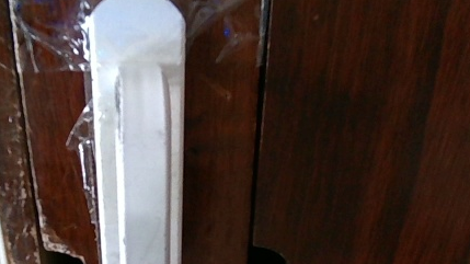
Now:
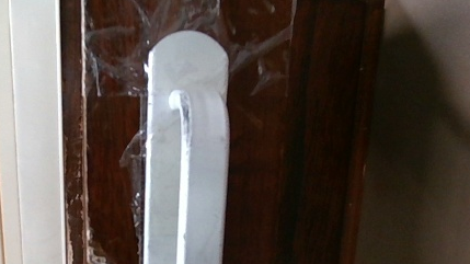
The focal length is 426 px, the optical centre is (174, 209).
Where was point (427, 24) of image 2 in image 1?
out of view
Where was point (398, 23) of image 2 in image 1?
out of view
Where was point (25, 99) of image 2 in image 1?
out of view
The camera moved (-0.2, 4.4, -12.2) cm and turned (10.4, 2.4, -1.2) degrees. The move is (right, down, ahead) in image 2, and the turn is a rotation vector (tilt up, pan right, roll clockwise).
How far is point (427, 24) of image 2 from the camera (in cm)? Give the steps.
Match in image 1: out of view, so can't triangulate
Depth by eye ≈ 25.2 cm
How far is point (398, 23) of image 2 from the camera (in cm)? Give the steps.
Match in image 1: out of view, so can't triangulate
Depth by eye ≈ 27.6 cm
